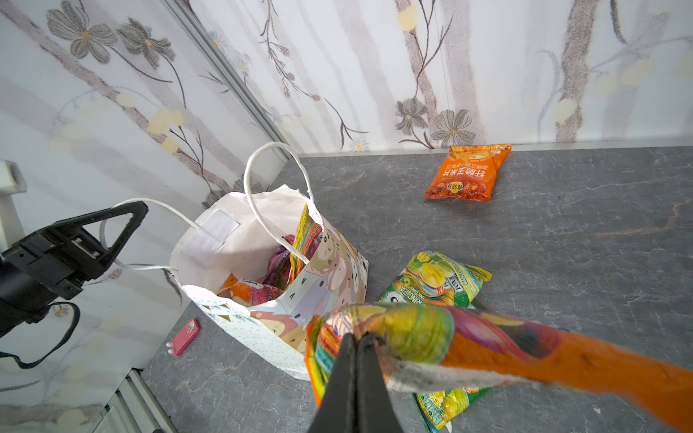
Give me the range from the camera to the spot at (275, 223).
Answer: Close to 40.5 cm.
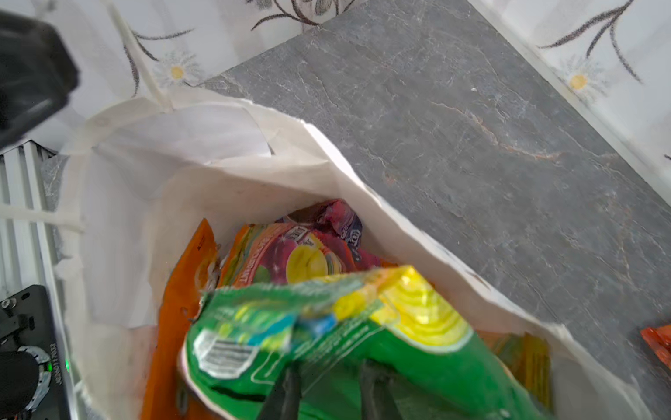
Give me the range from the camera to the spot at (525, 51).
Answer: Close to 47.2 cm.
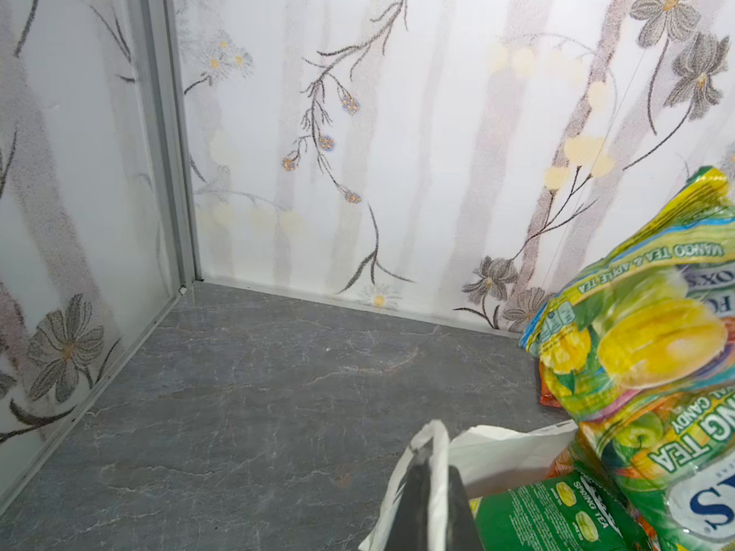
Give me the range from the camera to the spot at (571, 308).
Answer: Close to 18.4 cm.
